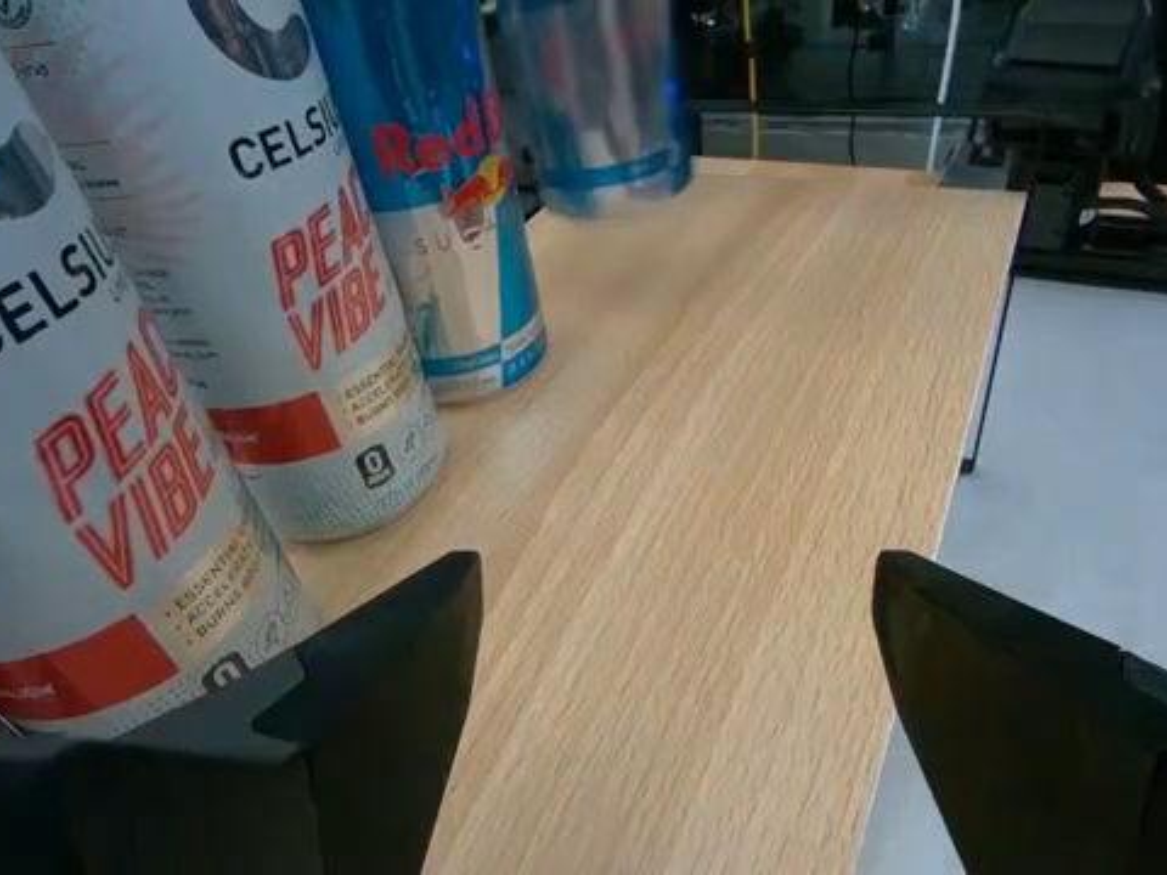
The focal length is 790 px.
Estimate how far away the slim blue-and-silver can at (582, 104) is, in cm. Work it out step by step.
Actual size ≈ 4.7 cm
Edge pixels: (528, 112), (680, 91)
Size in pixels = sqrt((680 - 528)^2 + (112 - 91)^2) = 153 px
Distance = focal length * actual size / size in pixels = 790 * 4.7 / 153 = 24.3 cm
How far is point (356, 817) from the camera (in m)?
0.07
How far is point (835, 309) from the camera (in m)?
0.26
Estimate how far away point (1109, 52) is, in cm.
44.2
